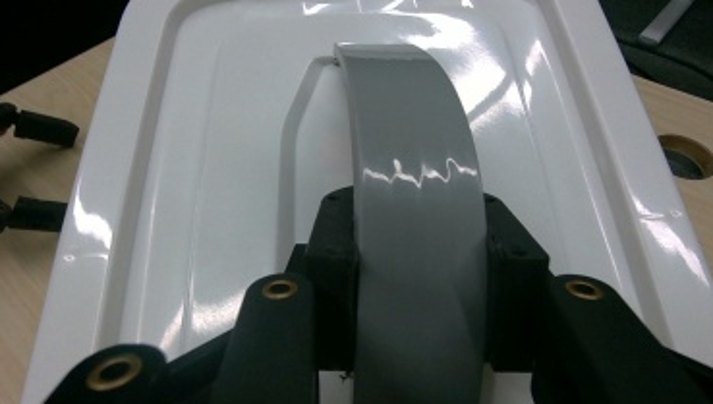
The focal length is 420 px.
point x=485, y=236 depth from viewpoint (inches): 3.2
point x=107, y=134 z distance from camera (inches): 6.9
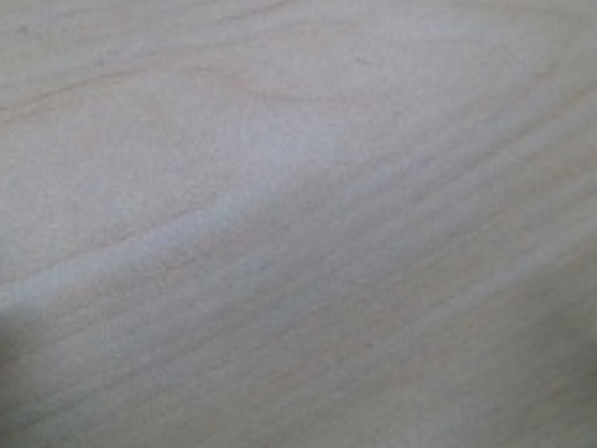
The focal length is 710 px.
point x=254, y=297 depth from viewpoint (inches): 4.0
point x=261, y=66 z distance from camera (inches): 4.7
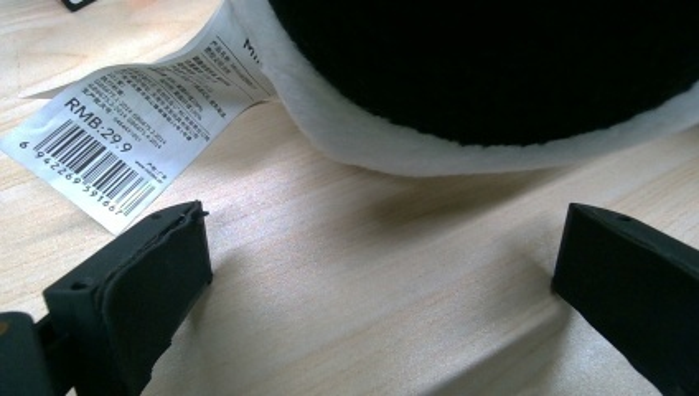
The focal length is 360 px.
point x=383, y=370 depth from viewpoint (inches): 3.4
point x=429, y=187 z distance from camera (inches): 4.3
